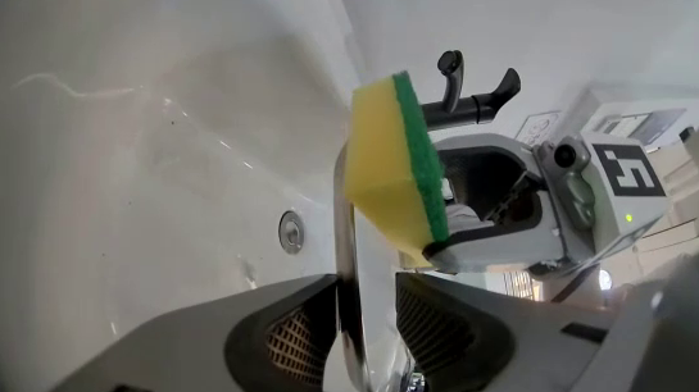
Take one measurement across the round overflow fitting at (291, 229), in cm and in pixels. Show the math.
True span ≈ 4.9 cm
Edge pixels: (291, 210), (291, 254)
Span in the image = 254 − 210 = 44 px
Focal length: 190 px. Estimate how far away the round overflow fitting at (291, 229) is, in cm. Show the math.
Distance = focal length × true span / span in the image = 190 × 4.9 / 44 = 21.2 cm
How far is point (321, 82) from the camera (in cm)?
16.1
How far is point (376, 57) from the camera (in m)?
0.26
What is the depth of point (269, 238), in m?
0.17
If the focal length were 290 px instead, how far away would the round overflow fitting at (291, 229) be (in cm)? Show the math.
Distance = focal length × true span / span in the image = 290 × 4.9 / 44 = 32.3 cm
